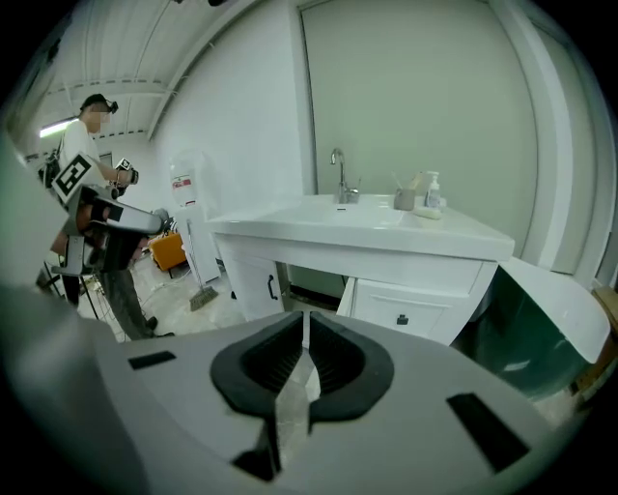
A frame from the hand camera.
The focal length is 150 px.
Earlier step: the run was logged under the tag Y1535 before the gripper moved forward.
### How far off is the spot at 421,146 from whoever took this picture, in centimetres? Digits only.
57.1

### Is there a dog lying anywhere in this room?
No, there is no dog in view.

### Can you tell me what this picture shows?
A fisheye view over a gripper shows a white sink vanity with a tap and toiletries, while a person in a cap stands holding equipment on the left.

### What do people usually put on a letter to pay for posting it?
A postage stamp

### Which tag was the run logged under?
The run was logged under the tag Y1535.

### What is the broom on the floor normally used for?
Sweeping floors

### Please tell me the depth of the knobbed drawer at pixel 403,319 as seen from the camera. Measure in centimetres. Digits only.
32.7

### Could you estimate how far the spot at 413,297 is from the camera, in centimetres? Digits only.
29.9

